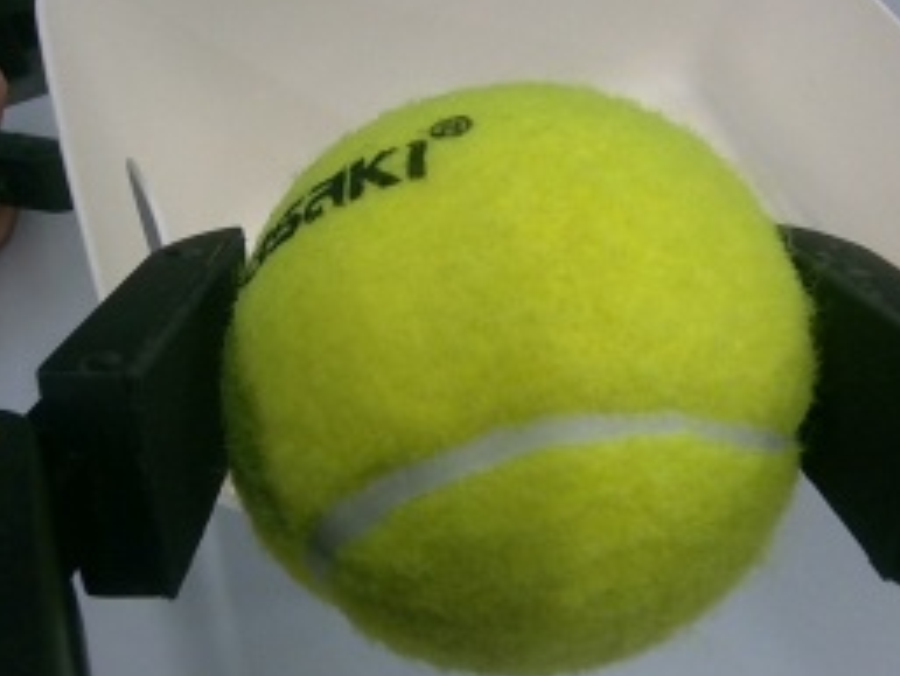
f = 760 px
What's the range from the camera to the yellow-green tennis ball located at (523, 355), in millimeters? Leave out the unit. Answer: 68
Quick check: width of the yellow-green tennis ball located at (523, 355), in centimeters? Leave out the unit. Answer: 6.1
